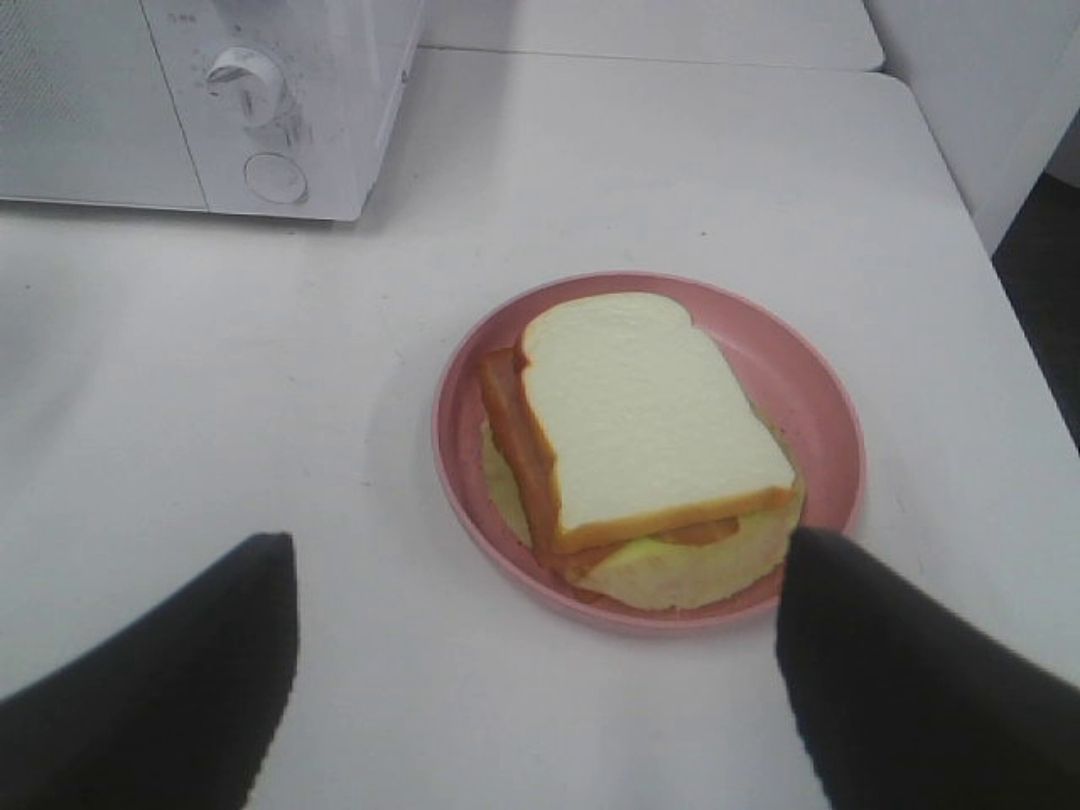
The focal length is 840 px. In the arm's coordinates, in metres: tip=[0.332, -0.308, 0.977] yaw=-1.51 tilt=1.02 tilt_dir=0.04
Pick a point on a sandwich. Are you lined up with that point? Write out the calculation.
Sandwich: pixel (648, 424)
Going straight down, the gripper lands: below the image
Error right in the image ≈ 0.061 m
Error up in the image ≈ 0.165 m
Image right, in the arm's axes = (cos(yaw), sin(yaw)) = (cos(-1.51), sin(-1.51)) = (0.061, -0.998)
Image up, in the arm's axes = (-sin(yaw), cos(yaw)) = (0.998, 0.061)
Move = error right × image right + error up × image up = 0.061 × (0.061, -0.998) + 0.165 × (0.998, 0.061) = (0.168, -0.051) m
New position = tip + move = (0.332, -0.308) + (0.168, -0.051) = (0.500, -0.359) m
Distance to move = √(0.168² + (-0.051)²) = 0.176 m
Lined up (within 0.02 m)? 0.176 ≥ 0.02, so no
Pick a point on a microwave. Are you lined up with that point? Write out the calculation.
Microwave: pixel (253, 102)
Going straight down, the gripper lands: below the image
Error right in the image ≈ -0.137 m
Error up in the image ≈ 0.333 m
Image right, in the arm's axes = (cos(yaw), sin(yaw)) = (cos(-1.51), sin(-1.51)) = (0.061, -0.998)
Image up, in the arm's axes = (-sin(yaw), cos(yaw)) = (0.998, 0.061)
Move = error right × image right + error up × image up = -0.137 × (0.061, -0.998) + 0.333 × (0.998, 0.061) = (0.324, 0.157) m
New position = tip + move = (0.332, -0.308) + (0.324, 0.157) = (0.656, -0.151) m
Distance to move = √(0.324² + 0.157²) = 0.360 m
Lined up (within 0.02 m)? 0.360 ≥ 0.02, so no
